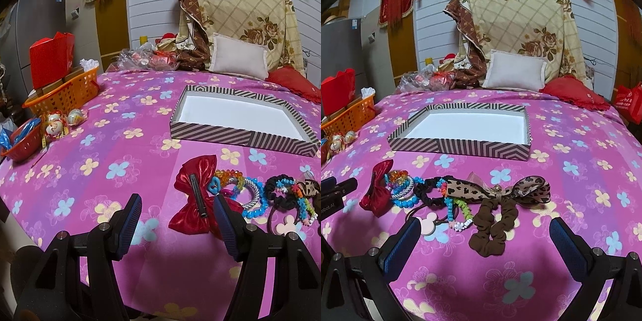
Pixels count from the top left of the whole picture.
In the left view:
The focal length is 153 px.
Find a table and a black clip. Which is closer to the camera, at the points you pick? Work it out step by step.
Table: at (93, 148), depth ≈ 27.8 cm
Black clip: at (198, 195), depth ≈ 17.0 cm
Depths: 17.0 < 27.8
Closer to the camera: black clip
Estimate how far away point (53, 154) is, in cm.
27.2
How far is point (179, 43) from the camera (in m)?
0.826
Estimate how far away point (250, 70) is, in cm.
75.8
